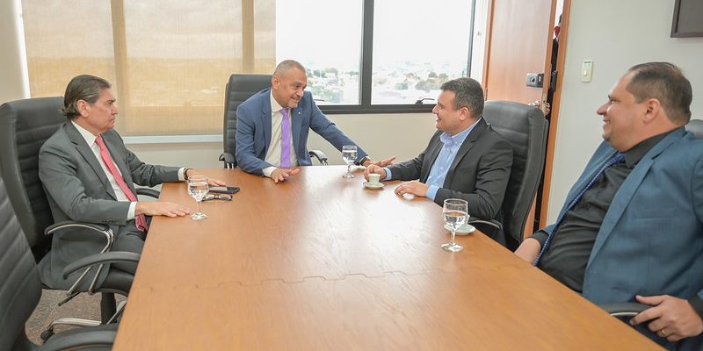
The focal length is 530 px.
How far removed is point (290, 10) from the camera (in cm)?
407

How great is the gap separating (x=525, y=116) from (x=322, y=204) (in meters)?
0.97

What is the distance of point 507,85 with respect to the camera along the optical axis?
406 cm

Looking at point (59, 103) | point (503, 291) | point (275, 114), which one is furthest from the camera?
point (275, 114)

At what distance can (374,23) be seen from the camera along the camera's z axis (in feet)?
14.1

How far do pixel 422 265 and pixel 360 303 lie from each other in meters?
0.31

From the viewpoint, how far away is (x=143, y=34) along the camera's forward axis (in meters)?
3.75

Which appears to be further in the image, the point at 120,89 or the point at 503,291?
the point at 120,89

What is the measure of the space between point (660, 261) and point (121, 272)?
6.15 ft

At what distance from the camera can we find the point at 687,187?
5.10ft

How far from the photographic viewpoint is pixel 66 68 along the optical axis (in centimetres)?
367

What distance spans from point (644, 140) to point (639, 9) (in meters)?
1.66

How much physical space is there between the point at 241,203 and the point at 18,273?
864mm

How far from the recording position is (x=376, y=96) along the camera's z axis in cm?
443

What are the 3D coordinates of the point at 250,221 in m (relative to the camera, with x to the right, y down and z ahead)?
(-0.36, 0.16, 1.88)

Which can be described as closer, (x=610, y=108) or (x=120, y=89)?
(x=610, y=108)

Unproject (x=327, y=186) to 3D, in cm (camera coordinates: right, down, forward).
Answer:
(-11, 5, 244)

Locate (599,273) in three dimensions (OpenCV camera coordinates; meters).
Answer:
(0.78, 0.31, 1.65)

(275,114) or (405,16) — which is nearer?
(275,114)

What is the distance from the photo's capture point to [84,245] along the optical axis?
2.11m

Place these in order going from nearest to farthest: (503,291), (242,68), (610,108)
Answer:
(503,291) → (610,108) → (242,68)

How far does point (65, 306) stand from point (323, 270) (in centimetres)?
213

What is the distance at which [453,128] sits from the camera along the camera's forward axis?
2.45 m
